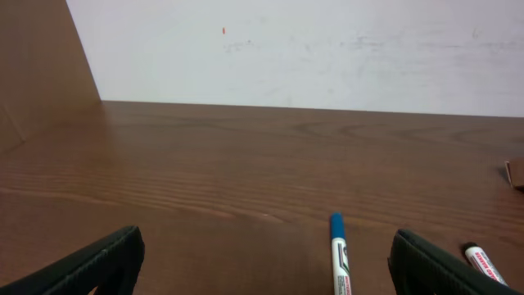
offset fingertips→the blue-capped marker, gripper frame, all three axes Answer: right: 3.0 inches, down: 5.4 inches and forward: 4.9 inches
